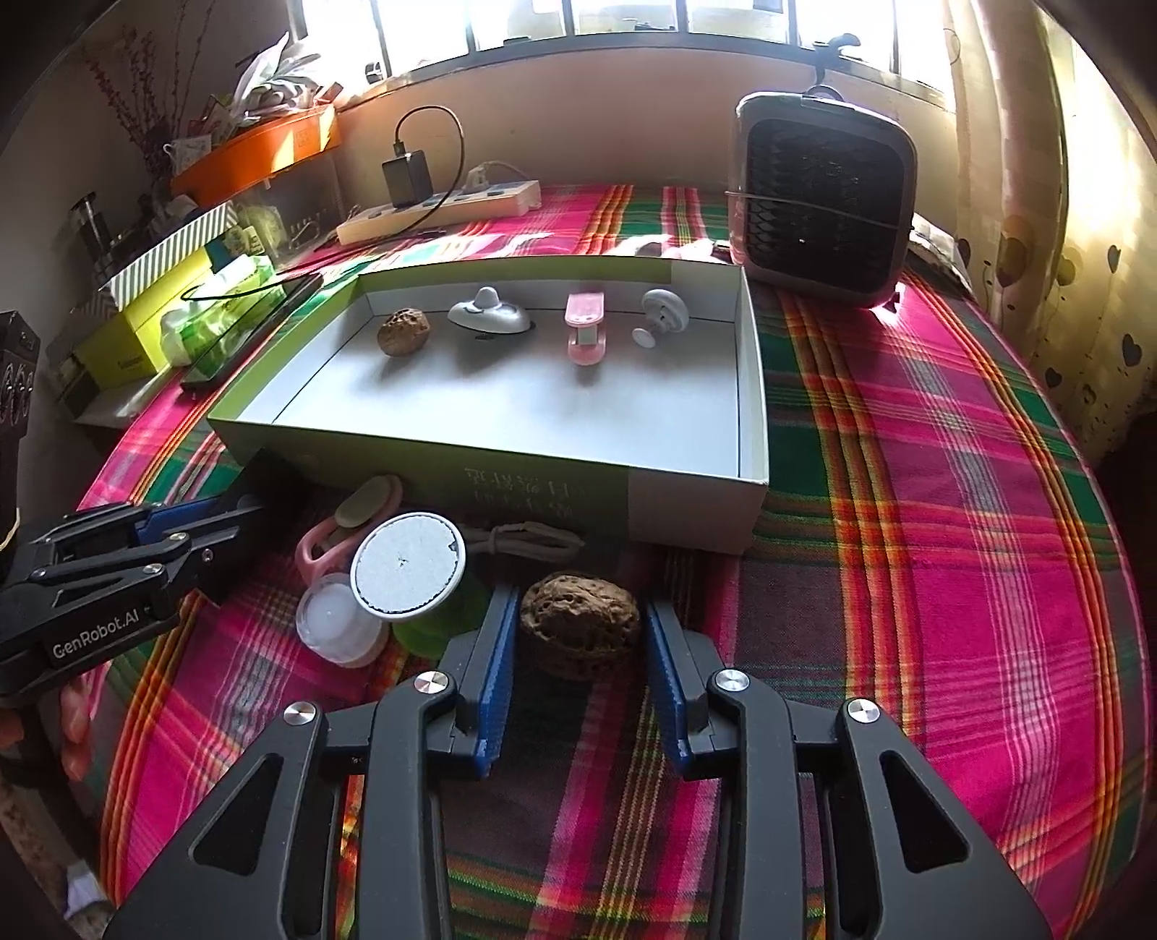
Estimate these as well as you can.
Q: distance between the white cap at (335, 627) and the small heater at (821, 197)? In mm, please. Just about 303 mm.
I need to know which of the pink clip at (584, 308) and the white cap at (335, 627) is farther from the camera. Probably the pink clip.
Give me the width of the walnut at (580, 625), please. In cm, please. 3.0 cm wide.
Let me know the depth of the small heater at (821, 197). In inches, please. Close to 7.2 in.
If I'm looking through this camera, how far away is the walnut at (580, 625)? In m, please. Roughly 0.103 m.
